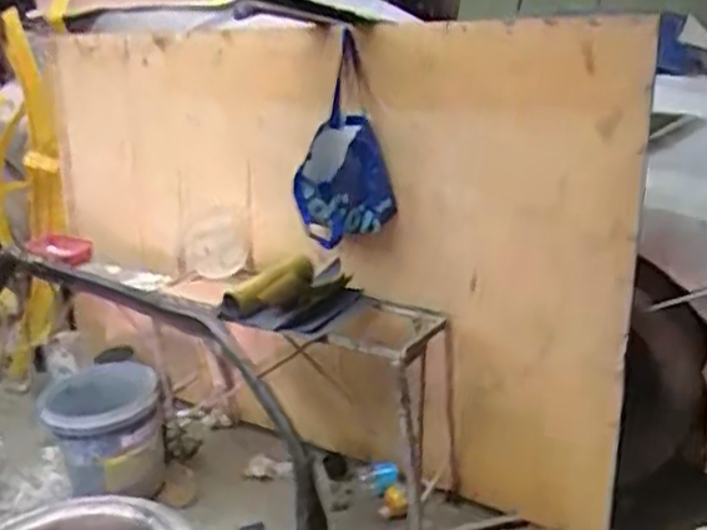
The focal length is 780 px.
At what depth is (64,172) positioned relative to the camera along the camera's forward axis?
8.082ft

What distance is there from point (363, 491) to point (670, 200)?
1110 millimetres

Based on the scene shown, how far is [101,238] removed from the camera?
2.37 m

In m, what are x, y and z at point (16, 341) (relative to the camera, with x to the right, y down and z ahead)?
(-1.138, 0.257, 2.616)

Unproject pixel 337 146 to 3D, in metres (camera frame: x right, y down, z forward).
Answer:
(-0.037, -0.268, 1.757)

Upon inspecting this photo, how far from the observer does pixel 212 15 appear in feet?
7.00

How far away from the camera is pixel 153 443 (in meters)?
2.13

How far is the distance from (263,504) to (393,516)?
33.5cm

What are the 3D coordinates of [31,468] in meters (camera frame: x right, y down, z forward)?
(-0.928, 0.586, 2.235)

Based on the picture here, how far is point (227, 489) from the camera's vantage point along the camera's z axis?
207.8 centimetres

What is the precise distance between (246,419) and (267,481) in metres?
0.26

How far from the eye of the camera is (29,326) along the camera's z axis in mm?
2617

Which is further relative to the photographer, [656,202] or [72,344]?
[72,344]

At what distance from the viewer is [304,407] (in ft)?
6.83

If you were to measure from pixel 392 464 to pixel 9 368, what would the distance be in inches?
54.91

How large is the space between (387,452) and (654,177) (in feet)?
3.17

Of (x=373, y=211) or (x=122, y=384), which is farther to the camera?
(x=122, y=384)

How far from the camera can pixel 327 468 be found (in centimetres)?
213.3

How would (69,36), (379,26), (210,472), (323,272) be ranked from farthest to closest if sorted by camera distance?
(69,36) → (210,472) → (323,272) → (379,26)

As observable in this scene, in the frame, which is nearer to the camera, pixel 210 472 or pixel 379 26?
pixel 379 26

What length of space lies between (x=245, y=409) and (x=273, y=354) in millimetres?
402

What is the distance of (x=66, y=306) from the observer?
2559mm

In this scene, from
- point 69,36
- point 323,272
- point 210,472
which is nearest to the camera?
point 323,272
